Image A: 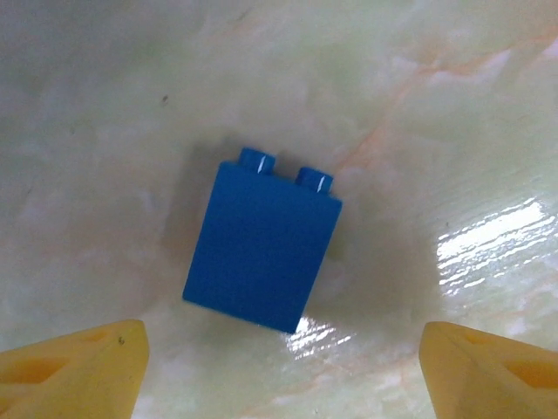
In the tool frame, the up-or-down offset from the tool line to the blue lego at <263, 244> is 2.2 cm up.
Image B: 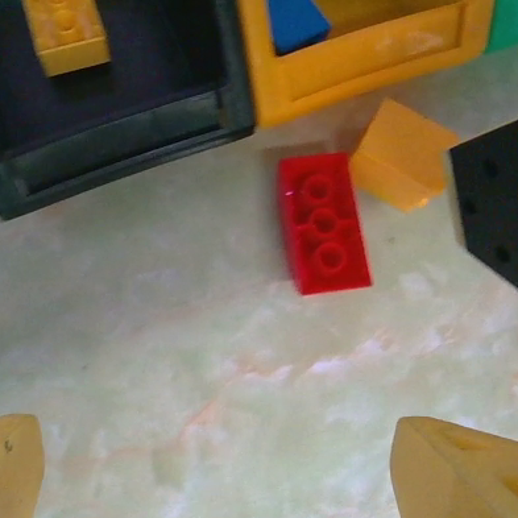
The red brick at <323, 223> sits 15.5 cm from the gripper's fingertips.
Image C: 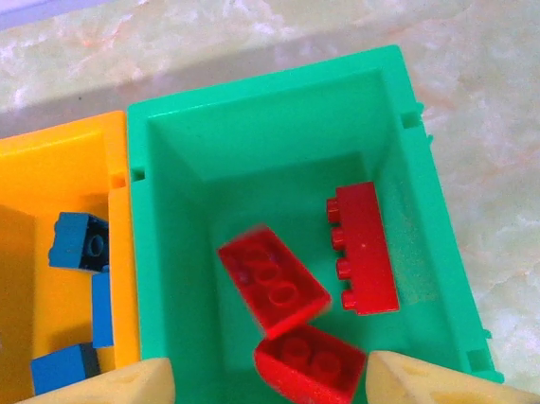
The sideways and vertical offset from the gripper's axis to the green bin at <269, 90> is 0.1 cm to the right and 6.0 cm up.
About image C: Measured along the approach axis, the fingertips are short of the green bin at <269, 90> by 9.5 cm.
